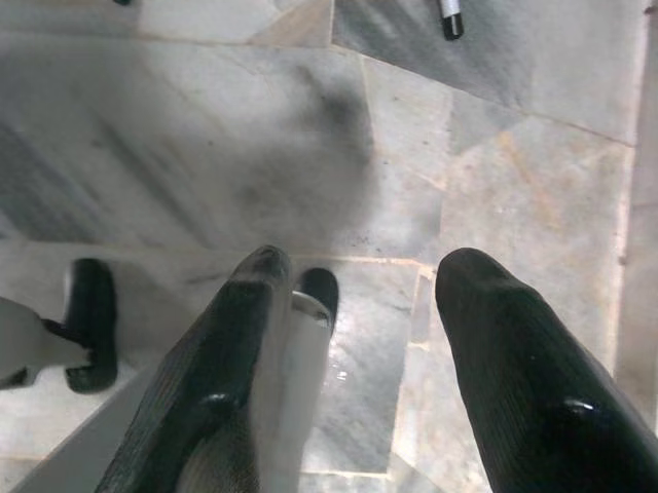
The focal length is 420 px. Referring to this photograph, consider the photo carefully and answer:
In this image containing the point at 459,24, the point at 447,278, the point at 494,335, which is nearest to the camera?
the point at 494,335

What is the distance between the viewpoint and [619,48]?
0.644 metres

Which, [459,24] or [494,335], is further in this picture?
[459,24]

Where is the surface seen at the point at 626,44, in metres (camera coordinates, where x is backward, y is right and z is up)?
(-0.644, 0.465, 0.302)

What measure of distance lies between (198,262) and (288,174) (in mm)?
189

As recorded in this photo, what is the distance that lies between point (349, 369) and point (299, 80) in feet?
1.448

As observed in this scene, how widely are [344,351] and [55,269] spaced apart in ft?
1.487

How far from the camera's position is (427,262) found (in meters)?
0.629

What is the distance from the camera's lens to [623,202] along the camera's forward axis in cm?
63.6

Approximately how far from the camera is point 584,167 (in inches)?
25.01

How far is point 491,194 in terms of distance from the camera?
63.1 cm

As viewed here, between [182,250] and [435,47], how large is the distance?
1.610 ft

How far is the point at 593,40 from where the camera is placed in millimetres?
642

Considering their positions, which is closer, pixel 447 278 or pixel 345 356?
pixel 447 278

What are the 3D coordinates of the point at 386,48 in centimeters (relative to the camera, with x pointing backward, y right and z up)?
(-63.3, 9.1, 29.0)

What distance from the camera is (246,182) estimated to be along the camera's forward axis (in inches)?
24.79

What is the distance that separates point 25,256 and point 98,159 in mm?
182

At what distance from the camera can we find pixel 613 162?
2.089ft

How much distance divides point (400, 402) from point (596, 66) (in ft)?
1.959

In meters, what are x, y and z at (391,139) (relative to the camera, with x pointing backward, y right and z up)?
(-0.631, 0.099, 0.153)

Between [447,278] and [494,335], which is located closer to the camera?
[494,335]

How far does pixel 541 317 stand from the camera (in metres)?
0.067

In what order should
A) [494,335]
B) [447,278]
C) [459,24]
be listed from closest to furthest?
[494,335]
[447,278]
[459,24]
